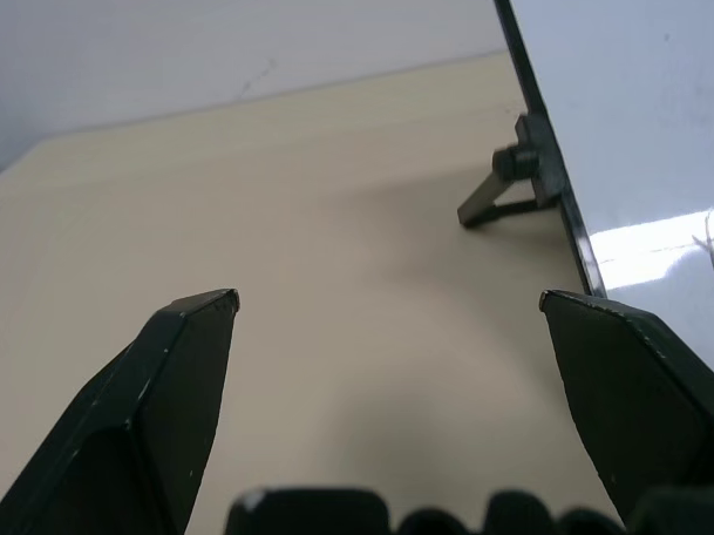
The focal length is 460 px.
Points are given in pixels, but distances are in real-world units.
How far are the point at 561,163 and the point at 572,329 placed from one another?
11.1 cm

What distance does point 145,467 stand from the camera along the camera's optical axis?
0.061 meters

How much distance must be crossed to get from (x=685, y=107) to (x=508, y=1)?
8.4 cm

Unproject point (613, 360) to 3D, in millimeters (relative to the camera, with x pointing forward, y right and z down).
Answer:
(77, 43, 16)

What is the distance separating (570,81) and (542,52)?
0.017 meters

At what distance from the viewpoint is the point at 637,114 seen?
183 millimetres

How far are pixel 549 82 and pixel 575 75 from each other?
11 mm

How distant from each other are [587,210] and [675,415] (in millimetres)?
128

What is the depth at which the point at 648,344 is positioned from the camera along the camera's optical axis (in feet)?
0.233

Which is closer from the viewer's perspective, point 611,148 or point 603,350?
point 603,350

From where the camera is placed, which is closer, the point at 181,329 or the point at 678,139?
the point at 181,329

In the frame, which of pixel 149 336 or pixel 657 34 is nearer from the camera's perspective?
pixel 149 336

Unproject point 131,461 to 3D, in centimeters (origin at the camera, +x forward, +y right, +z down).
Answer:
(6.0, -3.0, 2.6)

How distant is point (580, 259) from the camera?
0.564 ft

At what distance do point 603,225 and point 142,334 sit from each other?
0.164 m

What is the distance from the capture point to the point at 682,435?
63 millimetres

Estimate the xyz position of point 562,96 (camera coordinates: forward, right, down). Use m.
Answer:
(0.190, 0.085, -0.071)

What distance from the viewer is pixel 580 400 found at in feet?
0.288

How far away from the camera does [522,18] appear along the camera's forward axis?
196mm

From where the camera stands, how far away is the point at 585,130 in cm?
18.5

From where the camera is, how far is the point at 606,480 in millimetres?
79
